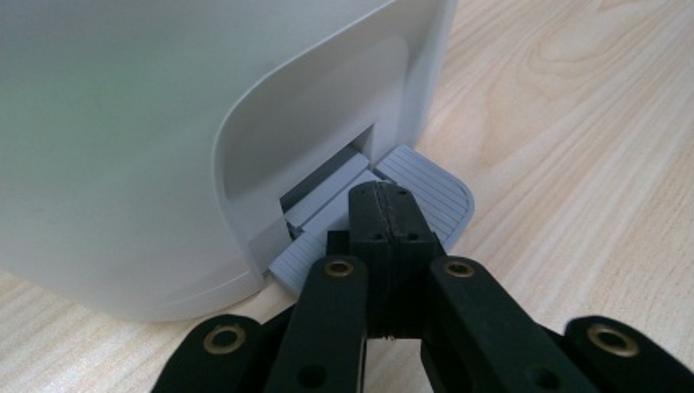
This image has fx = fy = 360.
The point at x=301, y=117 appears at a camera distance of 82 millimeters.
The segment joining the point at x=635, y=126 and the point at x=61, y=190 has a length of 201 millimeters.
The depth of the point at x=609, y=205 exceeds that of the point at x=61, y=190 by 78 millimeters.
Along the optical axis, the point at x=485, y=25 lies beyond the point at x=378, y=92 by 105 millimeters.
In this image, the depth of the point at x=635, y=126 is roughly 156 millimeters.
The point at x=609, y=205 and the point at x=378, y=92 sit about 98 millimeters from each other.
